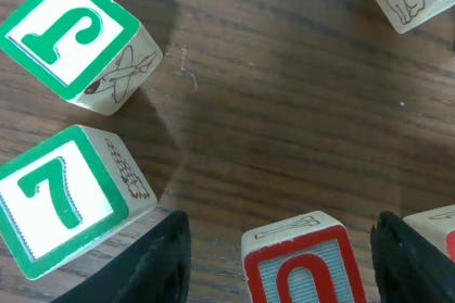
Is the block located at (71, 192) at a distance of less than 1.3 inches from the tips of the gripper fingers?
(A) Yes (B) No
(B) No

